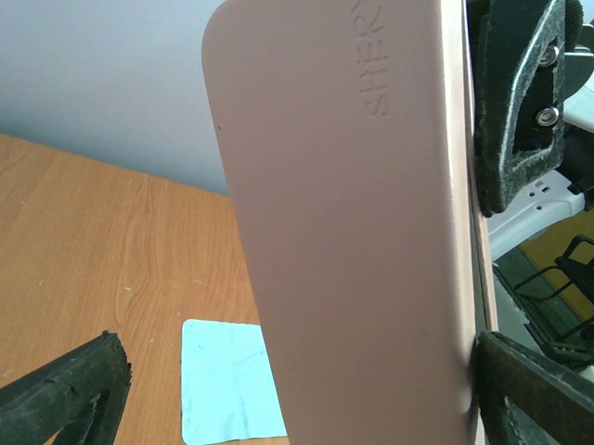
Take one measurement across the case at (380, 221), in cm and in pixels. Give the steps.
True size ≈ 6.4 cm
Edges: (238, 224), (470, 220)
Size in the image = √((470 − 238)² + (224 − 220)²) = 232 px
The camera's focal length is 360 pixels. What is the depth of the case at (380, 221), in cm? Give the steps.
Distance from the camera = focal length × true size ÷ size in the image = 360 × 6.4 ÷ 232 = 9.9 cm
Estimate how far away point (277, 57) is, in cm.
8.7
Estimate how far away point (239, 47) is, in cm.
9.2
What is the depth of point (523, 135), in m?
0.134
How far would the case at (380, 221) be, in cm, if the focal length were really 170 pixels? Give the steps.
Distance from the camera = focal length × true size ÷ size in the image = 170 × 6.4 ÷ 232 = 4.7 cm
